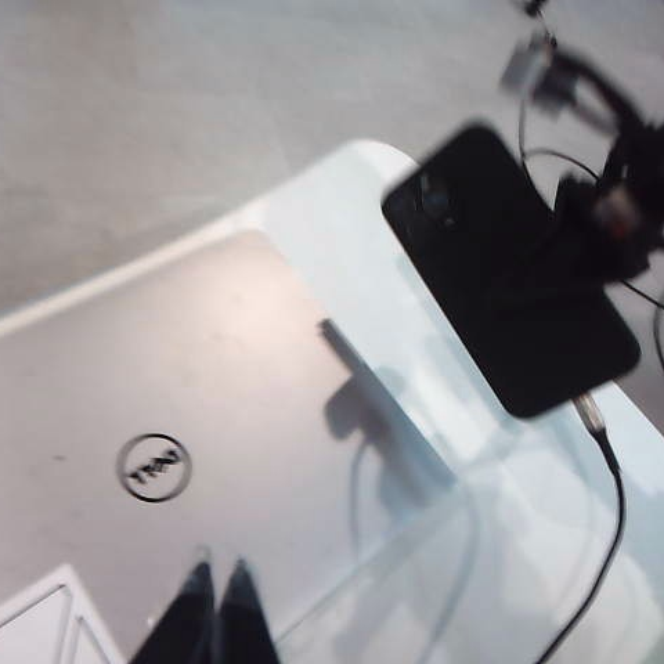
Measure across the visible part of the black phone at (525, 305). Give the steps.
Actual size ≈ 15.6 cm
Opposite edges: (428, 158), (582, 391)
Size in pixels = √((582 − 428)² + (391 − 158)²) = 279 px
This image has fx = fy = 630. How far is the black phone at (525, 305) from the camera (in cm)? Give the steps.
Depth = focal length × actual size ÷ size in pixels = 630 × 15.6 ÷ 279 = 35.2 cm
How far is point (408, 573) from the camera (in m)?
0.39
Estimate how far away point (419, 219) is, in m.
0.37
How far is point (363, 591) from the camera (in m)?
0.38
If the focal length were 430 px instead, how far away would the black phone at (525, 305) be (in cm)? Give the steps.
Depth = focal length × actual size ÷ size in pixels = 430 × 15.6 ÷ 279 = 24.0 cm
